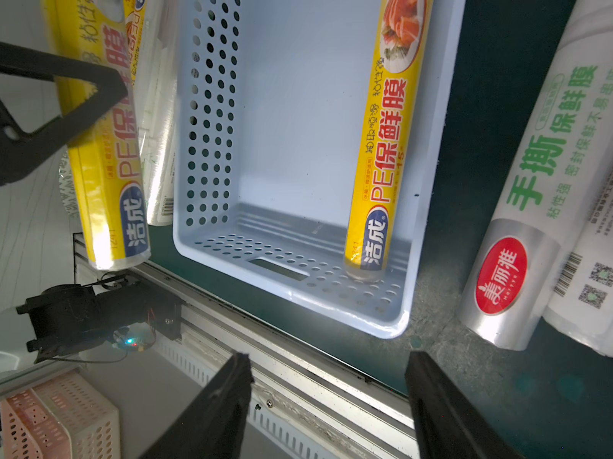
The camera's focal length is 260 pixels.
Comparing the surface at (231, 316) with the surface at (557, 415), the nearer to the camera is the surface at (557, 415).
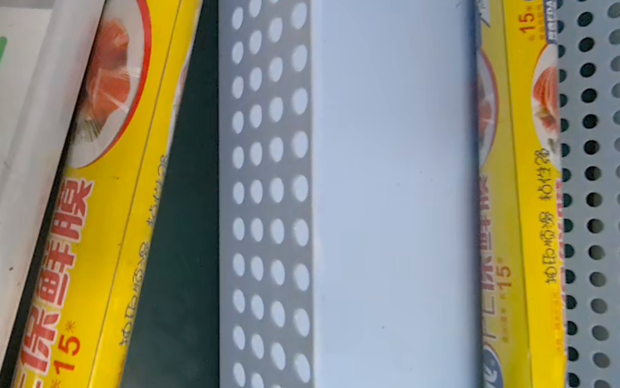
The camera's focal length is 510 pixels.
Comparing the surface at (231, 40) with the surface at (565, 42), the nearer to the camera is the surface at (231, 40).
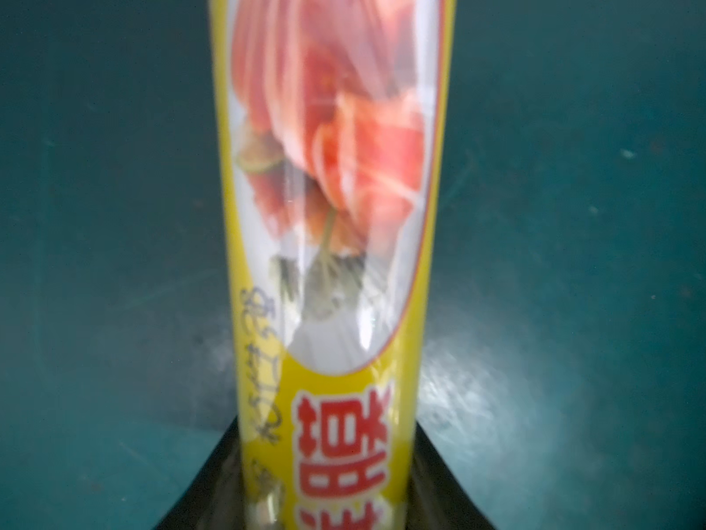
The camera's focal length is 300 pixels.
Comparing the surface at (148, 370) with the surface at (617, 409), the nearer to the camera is the surface at (148, 370).
